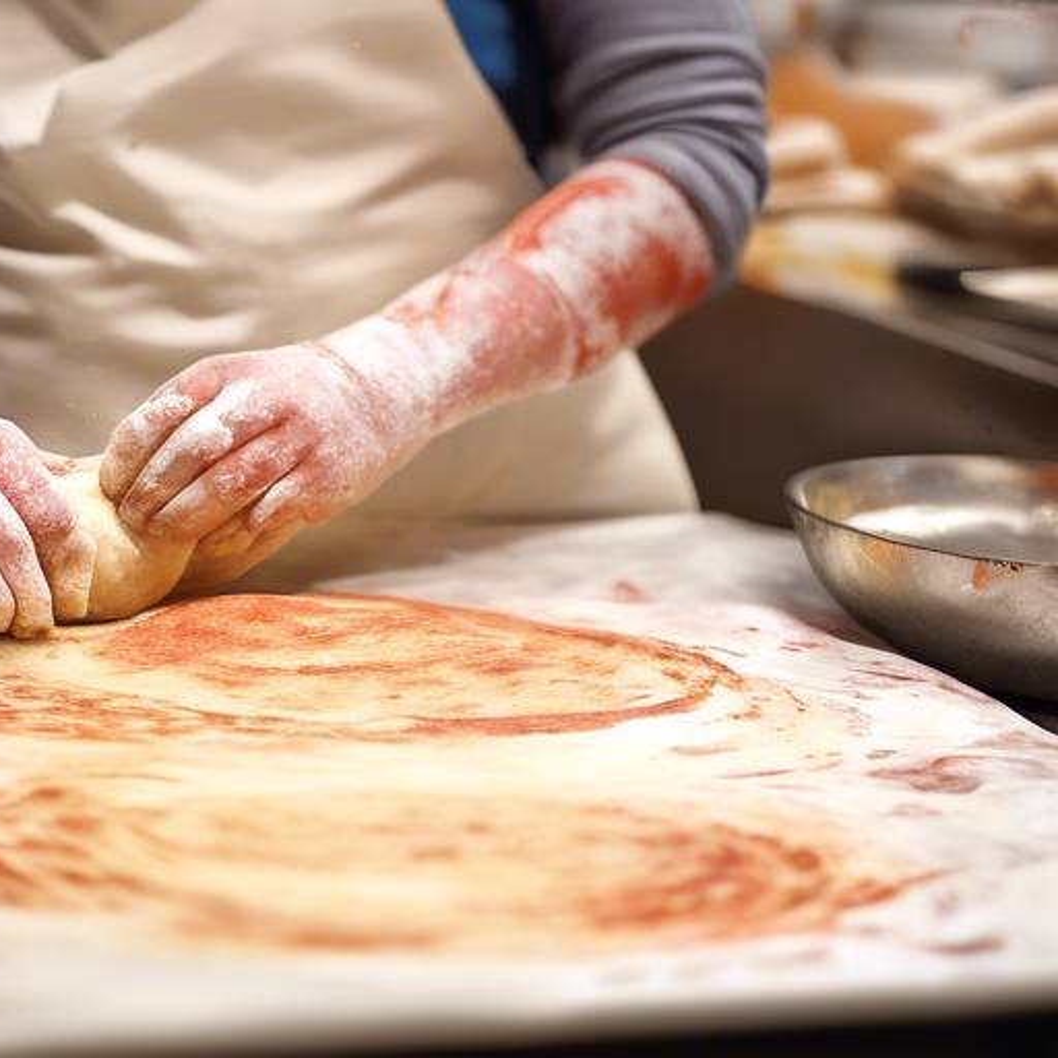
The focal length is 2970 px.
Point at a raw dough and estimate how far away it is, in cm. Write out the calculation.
Position in the image: (120, 552)
Opposite edges: (75, 470), (149, 606)
Apparent span = sqrt((149 - 75)^2 + (606 - 470)^2) = 155 px
True span: about 8.0 cm
Distance from the camera = focal length * true span / apparent span = 2970 * 8.0 / 155 = 153.3 cm
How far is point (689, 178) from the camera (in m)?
1.66
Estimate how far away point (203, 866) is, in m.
1.23
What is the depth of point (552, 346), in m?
1.62
